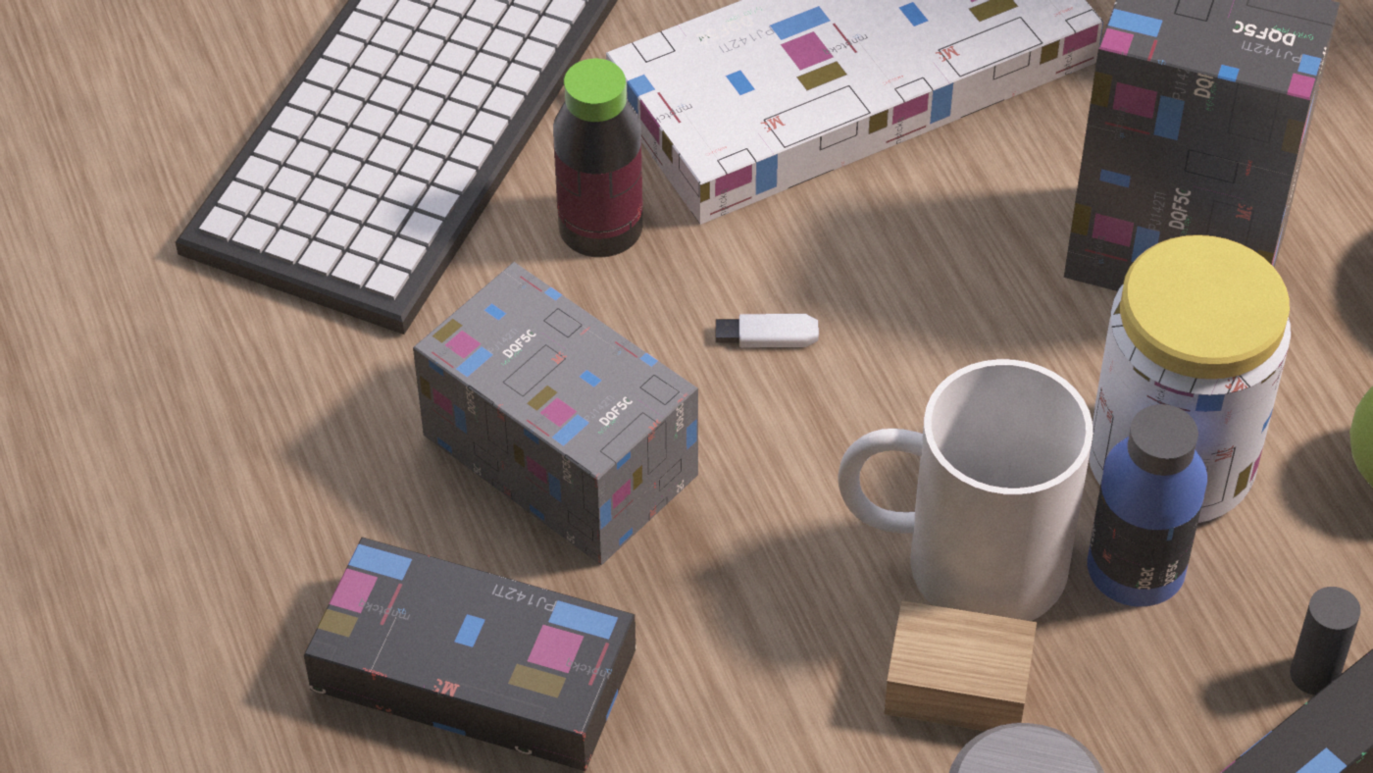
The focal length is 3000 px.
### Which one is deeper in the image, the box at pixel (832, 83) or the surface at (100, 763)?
box at pixel (832, 83)

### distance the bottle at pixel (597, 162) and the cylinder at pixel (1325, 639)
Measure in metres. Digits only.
0.4

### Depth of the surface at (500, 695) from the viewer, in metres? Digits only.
1.3

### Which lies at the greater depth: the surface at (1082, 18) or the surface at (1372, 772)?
surface at (1082, 18)

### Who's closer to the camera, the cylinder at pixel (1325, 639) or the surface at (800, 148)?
cylinder at pixel (1325, 639)

